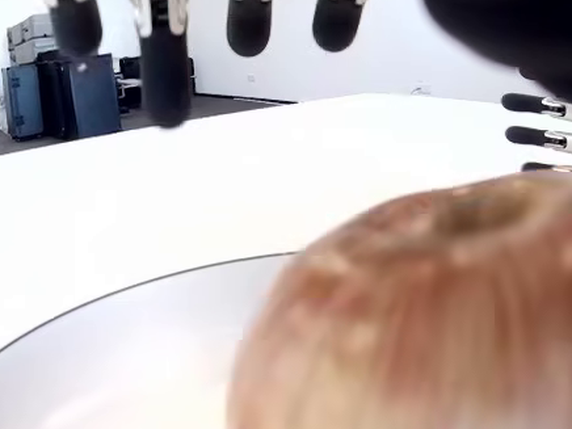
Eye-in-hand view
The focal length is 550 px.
- plate pixel: (74, 404)
- camera depth of pixel (231, 308) (centimeters): 16.5
